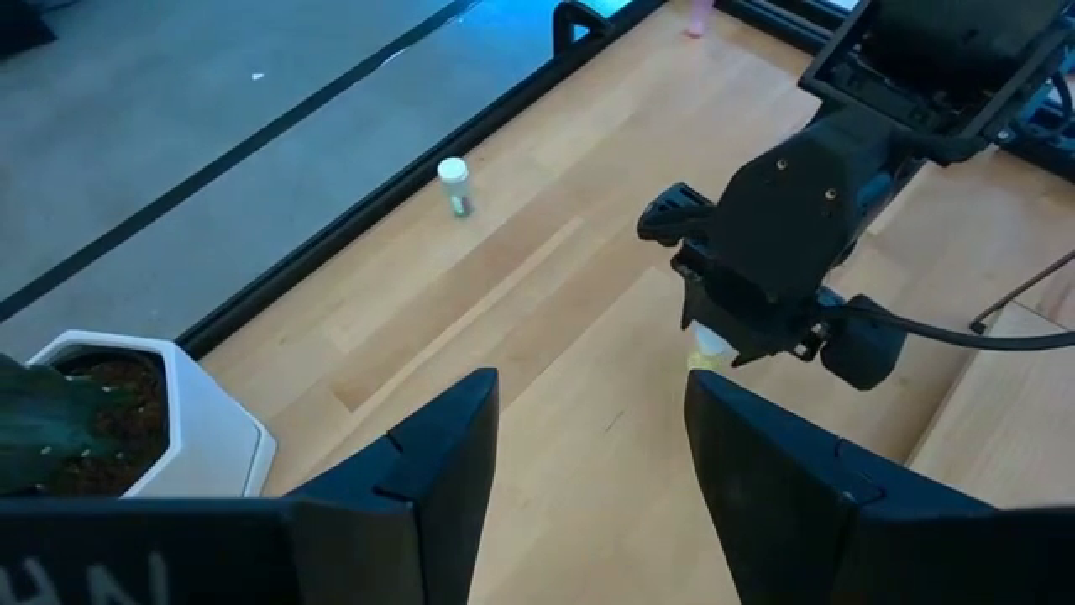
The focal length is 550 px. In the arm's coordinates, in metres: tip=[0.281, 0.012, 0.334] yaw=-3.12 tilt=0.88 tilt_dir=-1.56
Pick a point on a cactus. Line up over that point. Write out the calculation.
Cactus: at (54, 402)
Where the gripper would land: (552, 567)
Offset right in the picture ≈ -0.283 m
Offset up in the picture ≈ 0.068 m
Picture right, in the arm's axes = (cos(yaw), sin(yaw)) = (cos(-3.12), sin(-3.12)) = (-1.000, -0.022)
Picture up, in the arm's axes = (-sin(yaw), cos(yaw)) = (0.022, -1.000)
Move = offset right × picture right + offset up × picture up = -0.283 × (-1.000, -0.022) + 0.068 × (0.022, -1.000) = (0.284, -0.062) m
Goal = tip + move = (0.281, 0.012) + (0.284, -0.062) = (0.565, -0.050) m
Distance to move = √(0.284² + (-0.062)²) = 0.291 m
Lined up already (within 0.02 m)? 0.291 ≥ 0.02, so no
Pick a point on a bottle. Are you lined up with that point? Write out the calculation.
Bottle: at (454, 173)
Where the gripper would land: (552, 567)
Offset right in the picture ≈ -0.091 m
Offset up in the picture ≈ 0.330 m
Picture right, in the arm's axes = (cos(yaw), sin(yaw)) = (cos(-3.12), sin(-3.12)) = (-1.000, -0.022)
Picture up, in the arm's axes = (-sin(yaw), cos(yaw)) = (0.022, -1.000)
Move = offset right × picture right + offset up × picture up = -0.091 × (-1.000, -0.022) + 0.330 × (0.022, -1.000) = (0.098, -0.328) m
Goal = tip + move = (0.281, 0.012) + (0.098, -0.328) = (0.379, -0.316) m
Distance to move = √(0.098² + (-0.328)²) = 0.342 m
Lined up (within 0.02 m)? 0.342 ≥ 0.02, so no
